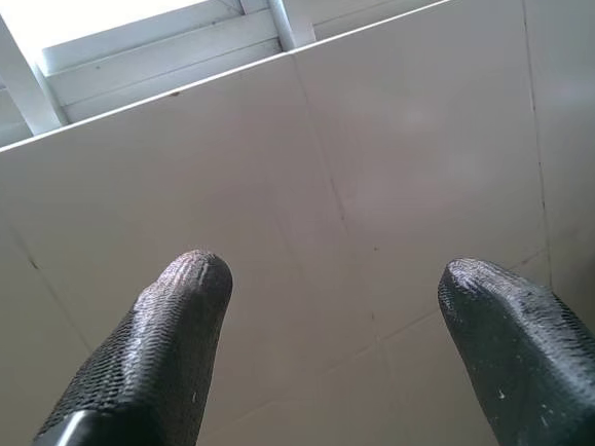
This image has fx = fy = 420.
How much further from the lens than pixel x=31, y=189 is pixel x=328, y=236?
Pixel x=328, y=236 is farther by 72 mm.

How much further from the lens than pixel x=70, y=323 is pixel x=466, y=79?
Pixel x=466, y=79 is farther by 45 mm.

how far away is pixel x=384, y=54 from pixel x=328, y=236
Straight line: 132 mm.

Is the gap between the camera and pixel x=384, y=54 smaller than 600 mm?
yes

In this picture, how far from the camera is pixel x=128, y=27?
Roughly 309 mm.

